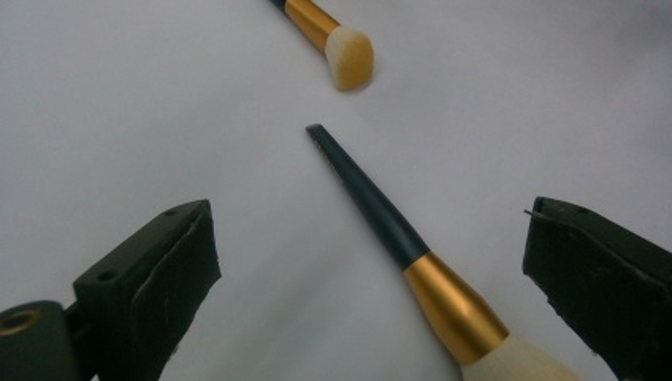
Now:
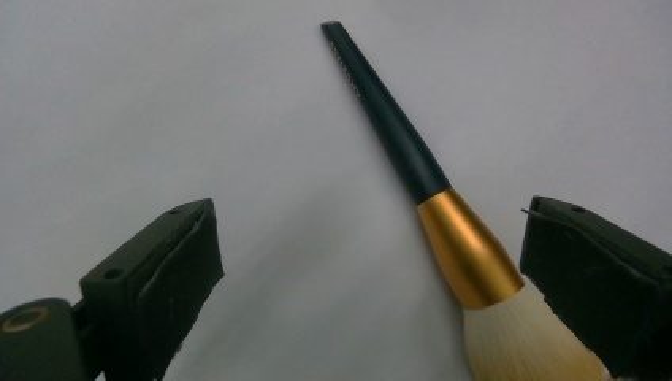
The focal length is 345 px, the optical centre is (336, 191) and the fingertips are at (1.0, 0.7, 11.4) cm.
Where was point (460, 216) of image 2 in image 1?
[442, 277]
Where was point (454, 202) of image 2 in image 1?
[435, 264]
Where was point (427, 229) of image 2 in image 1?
[414, 291]
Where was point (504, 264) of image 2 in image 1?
[488, 317]
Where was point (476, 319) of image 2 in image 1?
[472, 374]
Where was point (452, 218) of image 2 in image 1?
[435, 279]
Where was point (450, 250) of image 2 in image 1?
[438, 308]
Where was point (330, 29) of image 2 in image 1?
[313, 131]
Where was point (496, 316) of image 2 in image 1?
[488, 367]
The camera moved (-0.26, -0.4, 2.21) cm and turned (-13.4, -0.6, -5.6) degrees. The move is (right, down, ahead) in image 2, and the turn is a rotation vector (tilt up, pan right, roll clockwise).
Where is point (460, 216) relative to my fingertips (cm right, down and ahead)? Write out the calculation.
In image 1: (442, 277)
Lens distortion: small
With the camera's turn undone = (442, 277) rotated by (13.4, 0.6, 5.6) degrees = (438, 205)
Disparity in x = 438 − 460 = -22 px
Pixels from centre = 438 − 336 = 102 px
Depth = (focal length × move right − pixels from centre × move ahead) ÷ disparity = (345 × (-0.26) − 102 × 2.21) ÷ (-22) = (-89.7 − 225.42) ÷ (-22) = -315.12 ÷ (-22) = 14.3 cm
Right of the camera = (x − centre x) × depth ÷ focal length = (460 − 336) × 14.3 ÷ 345 = 5.1 cm
Down from the camera = (y − centre y) × depth ÷ focal length = (216 − 191) × 14.3 ÷ 345 = 1.0 cm
From the fingertips = (right, down, depth) − fingertips = (5.1, 1.0, 14.3) − (1.0, 0.7, 11.4) = (4.1, 0.3, 2.9) cm
Between the fingers? no
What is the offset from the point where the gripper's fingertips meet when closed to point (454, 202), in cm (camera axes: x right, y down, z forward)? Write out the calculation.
In image 1: (435, 264)
Lens distortion: small
With the camera's turn undone = (435, 264) rotated by (13.4, 0.6, 5.6) degrees = (433, 192)
Disparity in x = 433 − 454 = -21 px
Pixels from centre = 433 − 336 = 97 px
Depth = (focal length × move right − pixels from centre × move ahead) ÷ disparity = (345 × (-0.26) − 97 × 2.21) ÷ (-21) = (-89.7 − 214.37) ÷ (-21) = -304.07 ÷ (-21) = 14.5 cm
Right of the camera = (x − centre x) × depth ÷ focal length = (454 − 336) × 14.5 ÷ 345 = 5.0 cm
Down from the camera = (y − centre y) × depth ÷ focal length = (202 − 191) × 14.5 ÷ 345 = 0.5 cm
From the fingertips = (right, down, depth) − fingertips = (5.0, 0.5, 14.5) − (1.0, 0.7, 11.4) = (4.0, -0.2, 3.1) cm
Between the fingers? no
